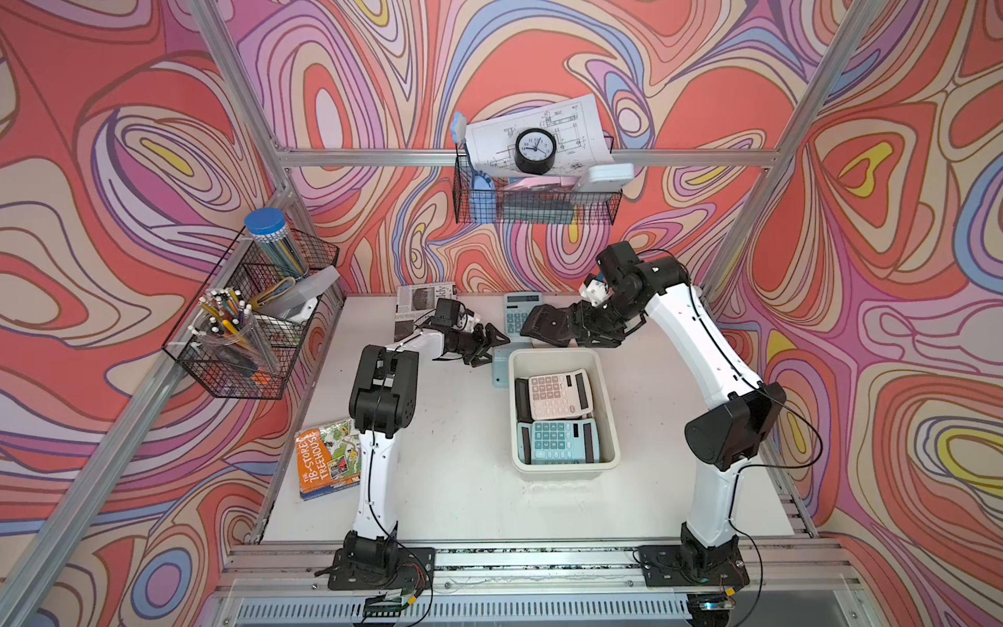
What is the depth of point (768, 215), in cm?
97.8
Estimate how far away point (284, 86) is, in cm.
80.7
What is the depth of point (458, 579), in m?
0.74
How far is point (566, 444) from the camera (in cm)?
84.2
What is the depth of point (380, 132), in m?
0.89
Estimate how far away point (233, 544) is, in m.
0.78
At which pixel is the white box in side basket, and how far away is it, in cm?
(298, 304), 73.8 cm
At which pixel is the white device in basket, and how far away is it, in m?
(604, 176), 0.711 m
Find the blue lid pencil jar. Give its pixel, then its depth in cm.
(268, 226), 70.3 cm
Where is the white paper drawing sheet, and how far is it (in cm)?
(566, 137), 84.6 cm
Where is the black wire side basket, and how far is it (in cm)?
(243, 334), 62.6 cm
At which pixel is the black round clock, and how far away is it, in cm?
(536, 148), 79.9 cm
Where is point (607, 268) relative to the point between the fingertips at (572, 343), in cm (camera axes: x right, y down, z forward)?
3.9, -13.7, -13.3
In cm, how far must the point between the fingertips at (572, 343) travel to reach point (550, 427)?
20.6
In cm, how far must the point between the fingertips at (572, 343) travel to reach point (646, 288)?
26.2
